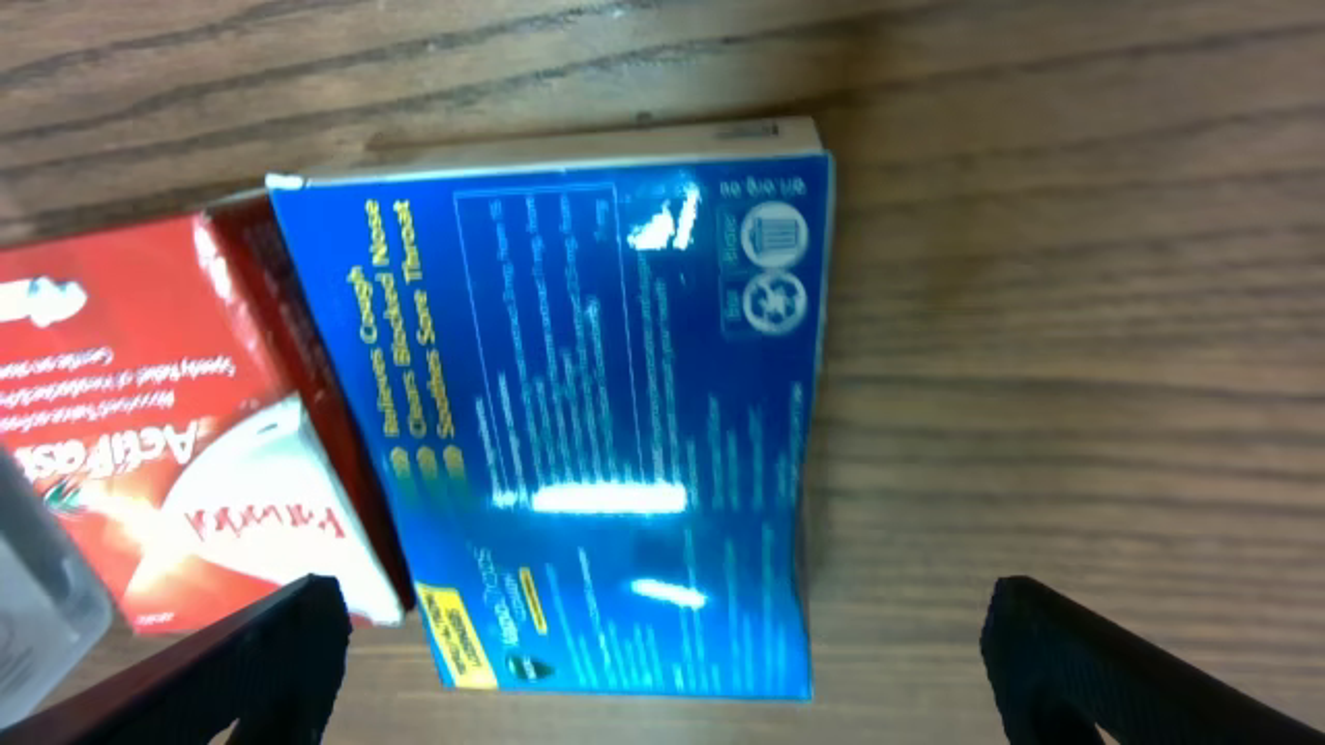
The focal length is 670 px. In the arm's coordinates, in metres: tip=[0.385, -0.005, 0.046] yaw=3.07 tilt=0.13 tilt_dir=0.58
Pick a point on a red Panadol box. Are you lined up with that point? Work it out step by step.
Red Panadol box: pixel (177, 433)
Spot straight below the gripper: (670, 515)
Gap right in the image ≈ -0.093 m
Gap up in the image ≈ 0.005 m
Image right, in the arm's axes = (cos(yaw), sin(yaw)) = (cos(3.07), sin(3.07)) = (-0.997, 0.072)
Image up, in the arm's axes = (-sin(yaw), cos(yaw)) = (-0.072, -0.997)
Move = gap right × image right + gap up × image up = -0.093 × (-0.997, 0.072) + 0.005 × (-0.072, -0.997) = (0.092, -0.012) m
Target = tip + move = (0.385, -0.005) + (0.092, -0.012) = (0.477, -0.017) m
Length of the move = √(0.092² + (-0.012)²) = 0.093 m
Lined up (within 0.02 m)? 0.093 ≥ 0.02, so no
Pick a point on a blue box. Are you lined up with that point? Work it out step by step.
Blue box: pixel (568, 301)
Spot straight below the gripper: (670, 515)
Gap right in the image ≈ -0.016 m
Gap up in the image ≈ 0.037 m
Image right, in the arm's axes = (cos(yaw), sin(yaw)) = (cos(3.07), sin(3.07)) = (-0.997, 0.072)
Image up, in the arm's axes = (-sin(yaw), cos(yaw)) = (-0.072, -0.997)
Move = gap right × image right + gap up × image up = -0.016 × (-0.997, 0.072) + 0.037 × (-0.072, -0.997) = (0.013, -0.038) m
Target = tip + move = (0.385, -0.005) + (0.013, -0.038) = (0.398, -0.043) m
Length of the move = √(0.013² + (-0.038)²) = 0.040 m
Lined up (within 0.02 m)? 0.040 ≥ 0.02, so no
